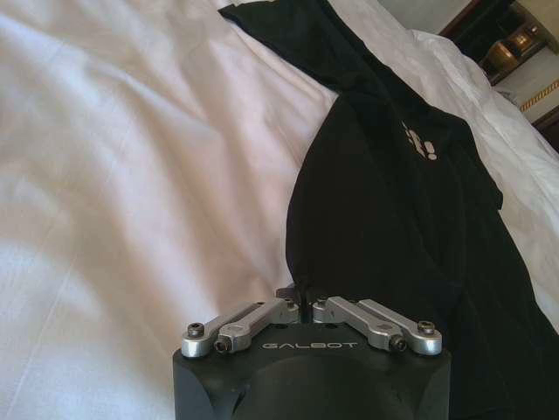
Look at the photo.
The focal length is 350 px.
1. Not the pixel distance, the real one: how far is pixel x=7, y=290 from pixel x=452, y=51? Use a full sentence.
Measured point to point, pixel x=7, y=290 and pixel x=452, y=51 are 185.0 centimetres apart.
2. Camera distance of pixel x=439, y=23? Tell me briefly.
Looking through the camera, pixel x=439, y=23 is about 323.0 centimetres away.
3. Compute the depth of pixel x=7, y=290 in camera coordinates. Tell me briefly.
Along the camera's viewing axis, pixel x=7, y=290 is 12.7 centimetres out.
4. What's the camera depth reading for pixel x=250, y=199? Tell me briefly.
The image puts pixel x=250, y=199 at a depth of 23.2 centimetres.
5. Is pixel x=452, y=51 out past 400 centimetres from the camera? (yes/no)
no
